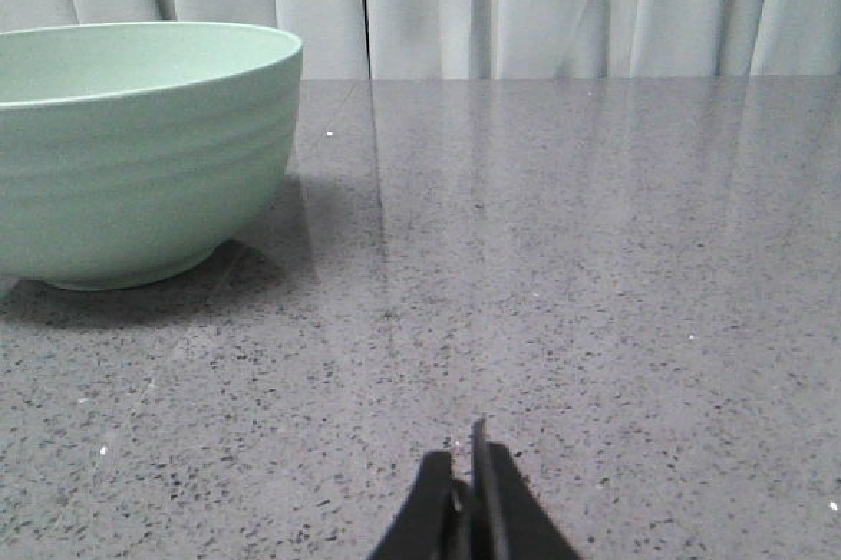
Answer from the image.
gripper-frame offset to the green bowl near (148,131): left 5 inches, up 2 inches, forward 7 inches
